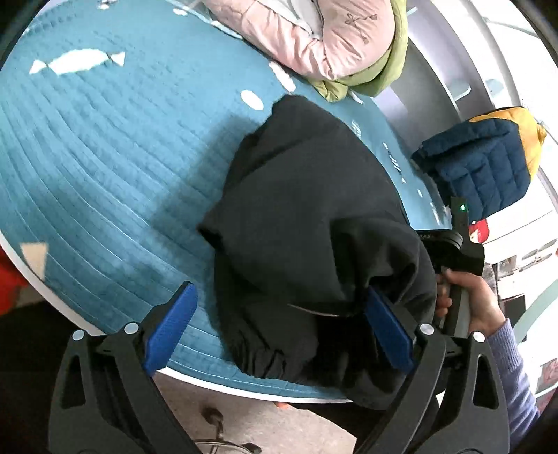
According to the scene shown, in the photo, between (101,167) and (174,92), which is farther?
(174,92)

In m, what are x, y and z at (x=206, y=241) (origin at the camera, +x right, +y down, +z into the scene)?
(-0.064, 0.015, 0.183)

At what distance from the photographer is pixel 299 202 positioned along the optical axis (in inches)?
5.07

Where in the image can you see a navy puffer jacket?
(481,175)

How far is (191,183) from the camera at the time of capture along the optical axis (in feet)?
0.631

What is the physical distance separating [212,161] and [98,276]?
15.9cm

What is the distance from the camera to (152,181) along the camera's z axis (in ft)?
0.548

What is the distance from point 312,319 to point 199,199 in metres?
0.147

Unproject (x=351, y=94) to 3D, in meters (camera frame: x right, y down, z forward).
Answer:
(0.282, -0.506, 0.693)

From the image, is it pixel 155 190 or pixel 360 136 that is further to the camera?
pixel 360 136

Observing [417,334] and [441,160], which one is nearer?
[417,334]

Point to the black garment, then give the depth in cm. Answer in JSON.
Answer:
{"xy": [314, 224], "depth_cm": 12.3}

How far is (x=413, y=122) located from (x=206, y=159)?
1.195 m

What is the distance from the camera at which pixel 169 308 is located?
82mm

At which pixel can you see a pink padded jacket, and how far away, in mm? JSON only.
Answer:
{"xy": [313, 42], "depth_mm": 350}

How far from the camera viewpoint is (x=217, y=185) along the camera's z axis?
0.210 meters

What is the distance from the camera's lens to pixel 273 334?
0.157m

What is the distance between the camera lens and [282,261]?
4.70 inches

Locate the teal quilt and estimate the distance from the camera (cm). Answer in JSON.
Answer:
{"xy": [105, 147], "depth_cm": 14.3}

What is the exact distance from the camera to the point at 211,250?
0.602 feet
